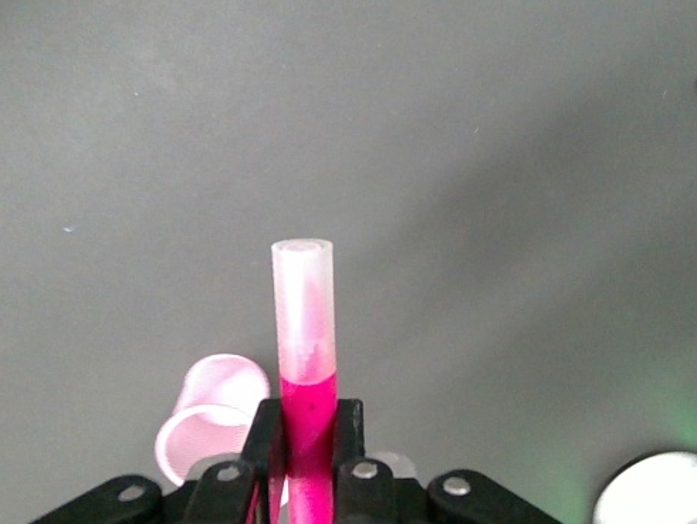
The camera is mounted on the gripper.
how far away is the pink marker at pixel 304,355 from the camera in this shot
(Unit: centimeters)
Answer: 14.5
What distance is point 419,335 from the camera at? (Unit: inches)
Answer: 21.7
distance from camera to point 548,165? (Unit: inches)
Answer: 19.9
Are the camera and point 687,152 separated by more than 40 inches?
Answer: no
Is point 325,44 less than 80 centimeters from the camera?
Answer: yes
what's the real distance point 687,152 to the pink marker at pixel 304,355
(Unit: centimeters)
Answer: 50.8
